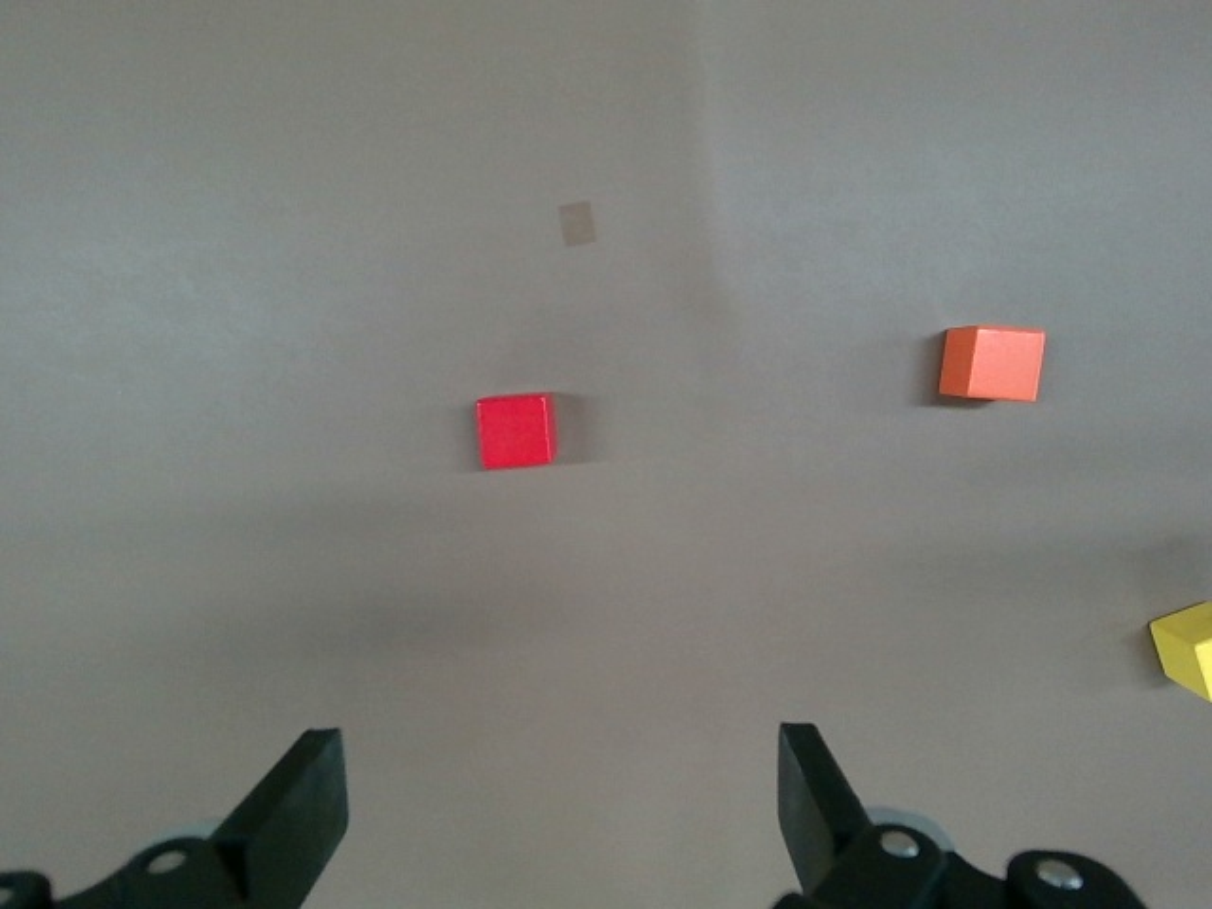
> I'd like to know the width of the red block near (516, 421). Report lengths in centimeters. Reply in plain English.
5.3 centimeters
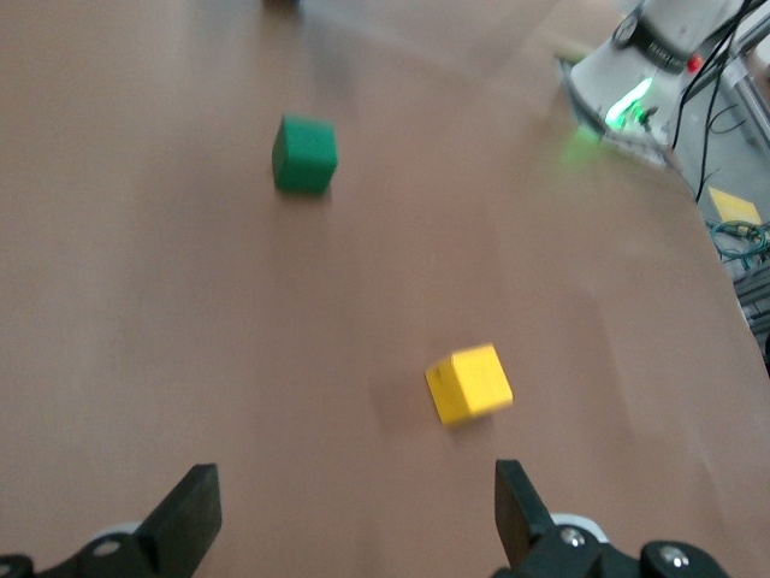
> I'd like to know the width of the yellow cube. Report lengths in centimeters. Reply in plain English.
6.5 centimeters
